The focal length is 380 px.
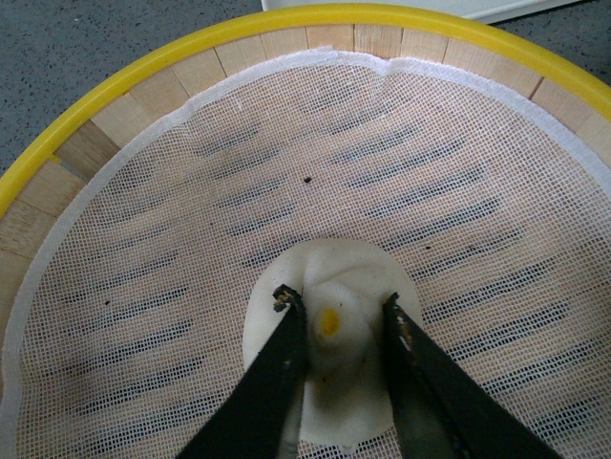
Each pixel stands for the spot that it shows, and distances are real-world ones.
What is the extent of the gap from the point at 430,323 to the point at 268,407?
7.8 centimetres

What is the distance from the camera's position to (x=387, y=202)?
143 mm

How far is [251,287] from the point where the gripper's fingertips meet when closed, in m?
0.045

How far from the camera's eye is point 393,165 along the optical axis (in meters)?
0.147

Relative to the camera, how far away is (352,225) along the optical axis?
0.142m

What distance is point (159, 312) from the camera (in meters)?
0.139

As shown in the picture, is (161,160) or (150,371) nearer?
(150,371)

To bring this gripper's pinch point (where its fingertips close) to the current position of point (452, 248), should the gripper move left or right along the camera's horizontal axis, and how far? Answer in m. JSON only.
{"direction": "right", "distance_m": 0.043}

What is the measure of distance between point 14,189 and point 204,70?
7.8 cm

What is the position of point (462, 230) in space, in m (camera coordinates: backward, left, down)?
(-0.135, -0.056, -0.002)

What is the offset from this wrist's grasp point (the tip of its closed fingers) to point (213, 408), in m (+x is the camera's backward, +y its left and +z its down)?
(-0.020, 0.038, 0.034)

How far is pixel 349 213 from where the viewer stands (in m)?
0.144

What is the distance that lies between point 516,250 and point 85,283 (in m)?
0.156

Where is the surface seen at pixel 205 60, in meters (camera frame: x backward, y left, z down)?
(-0.141, 0.037, -0.065)

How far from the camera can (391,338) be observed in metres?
0.082

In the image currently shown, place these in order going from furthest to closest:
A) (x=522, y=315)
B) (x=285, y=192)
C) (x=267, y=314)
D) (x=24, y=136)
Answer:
(x=24, y=136) > (x=285, y=192) > (x=522, y=315) > (x=267, y=314)

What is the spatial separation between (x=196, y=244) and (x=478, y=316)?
0.104m

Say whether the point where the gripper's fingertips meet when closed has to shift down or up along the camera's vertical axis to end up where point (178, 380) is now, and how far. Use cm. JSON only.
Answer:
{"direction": "down", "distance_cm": 2.7}

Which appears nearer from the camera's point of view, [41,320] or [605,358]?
[605,358]

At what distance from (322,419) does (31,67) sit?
0.935 feet

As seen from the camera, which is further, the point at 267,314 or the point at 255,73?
the point at 255,73

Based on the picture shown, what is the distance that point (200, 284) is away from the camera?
0.464 ft

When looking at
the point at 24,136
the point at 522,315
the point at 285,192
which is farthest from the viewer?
the point at 24,136

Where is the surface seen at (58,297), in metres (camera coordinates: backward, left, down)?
(-0.139, 0.091, 0.023)

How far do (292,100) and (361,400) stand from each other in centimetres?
11.8

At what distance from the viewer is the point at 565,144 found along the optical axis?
0.395 feet

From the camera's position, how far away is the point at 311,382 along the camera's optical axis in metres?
0.086
